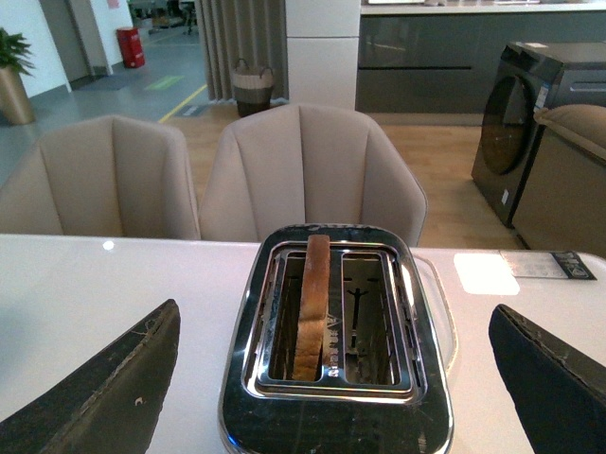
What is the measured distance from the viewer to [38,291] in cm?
61.6

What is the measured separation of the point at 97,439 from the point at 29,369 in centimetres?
55.0

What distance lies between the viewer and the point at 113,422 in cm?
7.1

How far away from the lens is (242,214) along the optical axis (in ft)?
2.74

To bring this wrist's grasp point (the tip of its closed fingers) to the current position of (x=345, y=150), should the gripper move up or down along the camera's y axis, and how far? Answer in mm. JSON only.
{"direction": "up", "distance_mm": 205}

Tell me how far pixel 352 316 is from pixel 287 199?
19.75 inches

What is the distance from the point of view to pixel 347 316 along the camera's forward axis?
1.348 feet

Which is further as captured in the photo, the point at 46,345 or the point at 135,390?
the point at 46,345

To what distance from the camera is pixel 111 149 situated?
0.85m

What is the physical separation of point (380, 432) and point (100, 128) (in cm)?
87.2

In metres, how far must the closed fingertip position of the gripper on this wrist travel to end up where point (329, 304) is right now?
0.21

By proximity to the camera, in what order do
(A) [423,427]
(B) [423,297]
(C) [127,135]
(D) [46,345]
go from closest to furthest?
1. (A) [423,427]
2. (B) [423,297]
3. (D) [46,345]
4. (C) [127,135]

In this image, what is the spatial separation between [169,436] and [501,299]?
50.5cm

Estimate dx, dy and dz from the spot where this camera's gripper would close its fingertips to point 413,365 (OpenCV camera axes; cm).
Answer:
(6.8, 7.0, 15.9)

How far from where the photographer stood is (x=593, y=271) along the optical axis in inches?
24.96

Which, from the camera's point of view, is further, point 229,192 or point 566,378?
point 229,192

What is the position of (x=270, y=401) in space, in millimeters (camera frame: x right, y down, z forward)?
(-20, 107, 235)

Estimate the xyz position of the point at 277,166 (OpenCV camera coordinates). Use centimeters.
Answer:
(-5.7, -14.5, 85.1)

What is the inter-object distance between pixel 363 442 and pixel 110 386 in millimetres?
184

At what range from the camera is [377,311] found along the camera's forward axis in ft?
1.25

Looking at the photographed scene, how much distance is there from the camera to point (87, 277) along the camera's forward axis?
649mm

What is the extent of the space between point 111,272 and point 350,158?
545mm

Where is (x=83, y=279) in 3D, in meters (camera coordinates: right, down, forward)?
(-0.377, 0.083, 0.644)

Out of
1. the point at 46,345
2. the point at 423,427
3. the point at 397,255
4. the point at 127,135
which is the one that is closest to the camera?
the point at 423,427

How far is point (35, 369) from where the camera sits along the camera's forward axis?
489 mm

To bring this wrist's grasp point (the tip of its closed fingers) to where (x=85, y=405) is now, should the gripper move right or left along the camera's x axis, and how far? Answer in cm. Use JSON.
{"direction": "left", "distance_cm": 4.5}

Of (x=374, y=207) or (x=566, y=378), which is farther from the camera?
(x=374, y=207)
